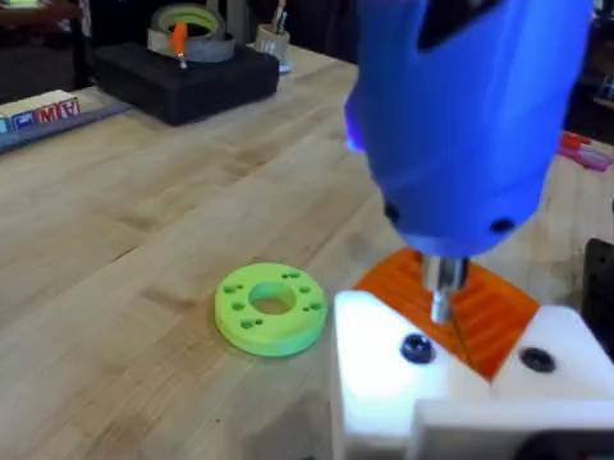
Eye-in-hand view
* **further back: the spot at pixel column 173, row 339 or the white holder at column 471, row 383:** The spot at pixel column 173, row 339.
* **the spot at pixel column 415, row 50 depth estimate:** 9.7 cm.
* **estimated depth of the spot at pixel column 215, row 114:** 68.6 cm.
* **3D dist the white holder at column 471, row 383 to the spot at pixel column 546, row 285:** 42.1 cm.
* **measured distance the spot at pixel column 215, row 114 to the spot at pixel column 173, row 339:** 42.3 cm.
* **distance the spot at pixel column 279, row 116 to the spot at pixel column 415, row 50:** 63.9 cm.
* **the spot at pixel column 279, row 116 distance from viewpoint:** 71.7 cm.
* **the spot at pixel column 248, row 371 distance from the spot at pixel column 598, row 101:** 195.4 cm.
